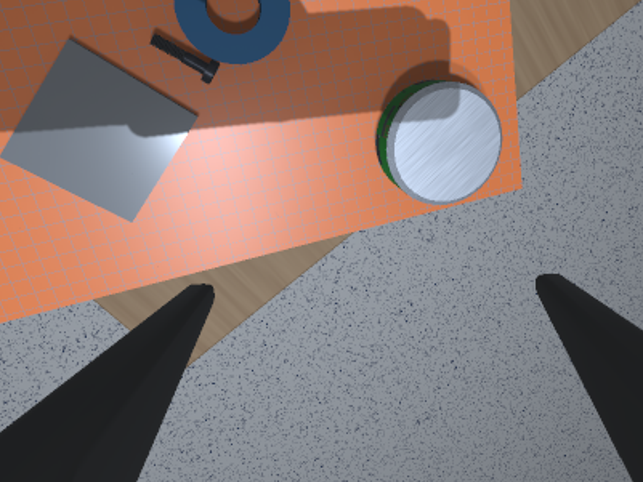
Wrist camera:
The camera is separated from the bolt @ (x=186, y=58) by 11.8in.
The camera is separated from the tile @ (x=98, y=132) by 12.3in.
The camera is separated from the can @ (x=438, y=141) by 12.7in.
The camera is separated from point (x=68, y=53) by 11.6in.
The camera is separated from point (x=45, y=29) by 11.6in.
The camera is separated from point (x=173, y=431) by 54.2in.
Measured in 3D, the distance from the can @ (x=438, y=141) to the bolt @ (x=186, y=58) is 6.6in.
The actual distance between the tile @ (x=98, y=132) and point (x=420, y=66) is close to 8.4in.
